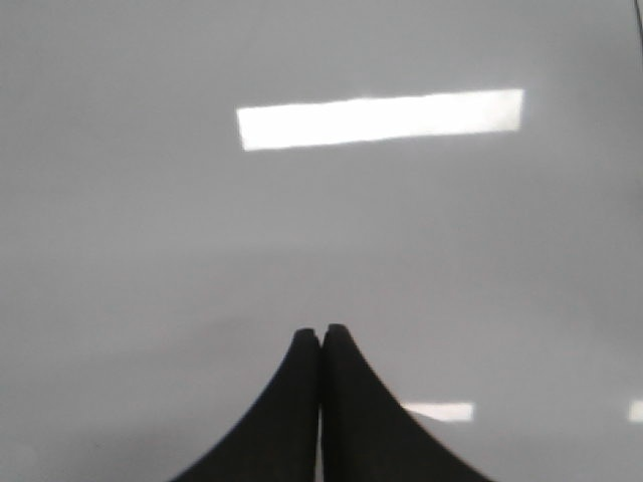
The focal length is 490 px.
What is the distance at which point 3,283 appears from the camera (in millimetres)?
192

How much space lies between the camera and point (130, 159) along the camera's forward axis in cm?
20.3

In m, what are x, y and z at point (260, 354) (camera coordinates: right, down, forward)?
(-0.024, 0.046, 0.184)

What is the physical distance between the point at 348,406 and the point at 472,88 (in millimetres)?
164

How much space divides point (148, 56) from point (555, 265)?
18.8cm

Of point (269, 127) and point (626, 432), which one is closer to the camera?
point (626, 432)

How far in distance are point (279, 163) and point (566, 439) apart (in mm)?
145

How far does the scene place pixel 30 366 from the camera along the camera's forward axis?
0.185m

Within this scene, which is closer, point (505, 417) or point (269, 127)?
point (505, 417)

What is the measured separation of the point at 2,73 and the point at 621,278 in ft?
0.870

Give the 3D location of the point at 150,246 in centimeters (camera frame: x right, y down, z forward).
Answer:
(-6.9, 0.6, 19.5)

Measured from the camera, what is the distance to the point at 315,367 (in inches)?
3.67

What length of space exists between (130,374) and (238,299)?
0.156ft

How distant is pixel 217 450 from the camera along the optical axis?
0.223ft

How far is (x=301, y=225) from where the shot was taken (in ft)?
0.641

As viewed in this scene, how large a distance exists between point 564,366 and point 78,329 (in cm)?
18.0

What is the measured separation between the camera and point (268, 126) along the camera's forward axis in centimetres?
20.9

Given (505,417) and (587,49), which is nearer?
(505,417)

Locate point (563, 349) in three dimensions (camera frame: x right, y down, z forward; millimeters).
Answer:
(86, 43, 180)

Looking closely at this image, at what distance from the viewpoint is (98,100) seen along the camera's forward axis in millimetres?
210

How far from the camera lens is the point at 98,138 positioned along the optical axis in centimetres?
20.6
